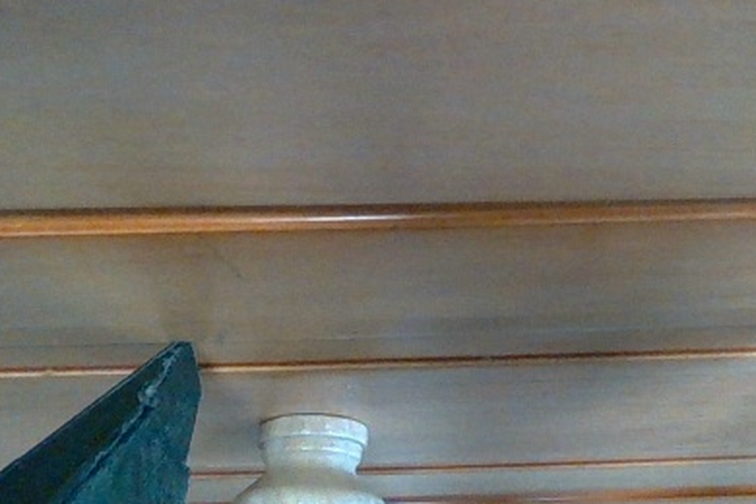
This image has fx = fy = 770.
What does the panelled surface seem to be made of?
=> Wood
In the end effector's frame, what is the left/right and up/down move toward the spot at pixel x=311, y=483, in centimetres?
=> left by 2.7 centimeters, down by 2.7 centimeters
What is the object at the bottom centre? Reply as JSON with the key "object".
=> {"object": "whitish rounded fixture with a narrower neck"}
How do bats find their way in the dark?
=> Many bats use echolocation, making sounds and listening for the echoes.
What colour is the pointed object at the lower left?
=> Dark teal green
